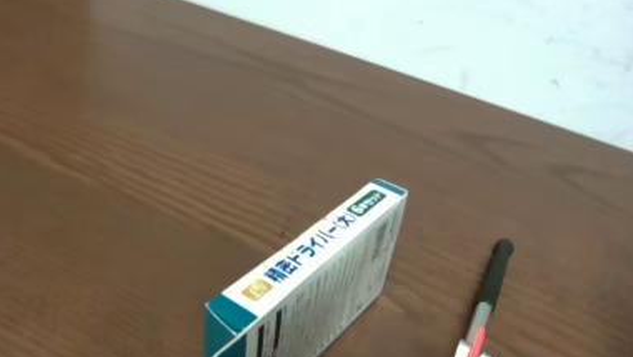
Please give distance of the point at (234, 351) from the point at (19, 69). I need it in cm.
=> approximately 39.6 cm
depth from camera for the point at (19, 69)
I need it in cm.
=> approximately 47.9 cm
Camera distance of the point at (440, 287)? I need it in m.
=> approximately 0.350 m
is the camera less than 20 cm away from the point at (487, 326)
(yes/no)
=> no
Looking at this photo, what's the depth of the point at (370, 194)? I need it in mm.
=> approximately 283 mm
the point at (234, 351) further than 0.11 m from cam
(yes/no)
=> yes
